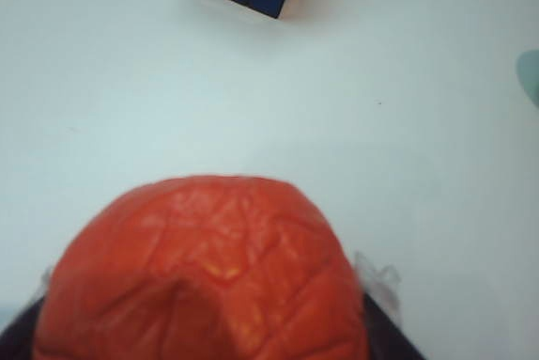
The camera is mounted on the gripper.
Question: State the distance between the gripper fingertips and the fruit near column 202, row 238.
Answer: 2.3 centimetres

